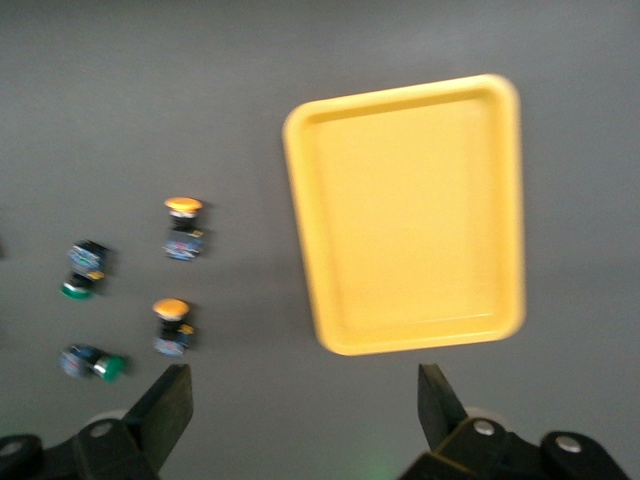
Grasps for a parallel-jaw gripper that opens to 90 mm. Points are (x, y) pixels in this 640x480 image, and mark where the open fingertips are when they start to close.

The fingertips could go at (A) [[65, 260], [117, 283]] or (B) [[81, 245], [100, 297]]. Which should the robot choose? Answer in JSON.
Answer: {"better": "A", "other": "finger_hits_object"}

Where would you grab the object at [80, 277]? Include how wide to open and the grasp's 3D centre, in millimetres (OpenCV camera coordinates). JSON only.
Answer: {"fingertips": [[88, 238], [92, 297]], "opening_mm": 90, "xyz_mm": [-332, 39, 549]}

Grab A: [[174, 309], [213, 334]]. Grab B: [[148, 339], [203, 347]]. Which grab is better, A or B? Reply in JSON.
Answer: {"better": "B", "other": "finger_hits_object"}

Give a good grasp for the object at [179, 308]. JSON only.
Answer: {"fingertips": [[157, 321], [197, 325]]}

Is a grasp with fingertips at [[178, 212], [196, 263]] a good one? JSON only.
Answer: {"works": false, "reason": "finger_hits_object"}

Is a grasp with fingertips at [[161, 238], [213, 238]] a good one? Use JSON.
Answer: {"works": true}

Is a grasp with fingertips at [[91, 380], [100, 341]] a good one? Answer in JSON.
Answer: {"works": true}

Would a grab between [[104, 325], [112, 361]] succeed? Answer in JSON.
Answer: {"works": false, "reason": "finger_hits_object"}

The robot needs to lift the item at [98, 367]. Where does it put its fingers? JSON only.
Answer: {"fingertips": [[84, 379], [106, 341]]}

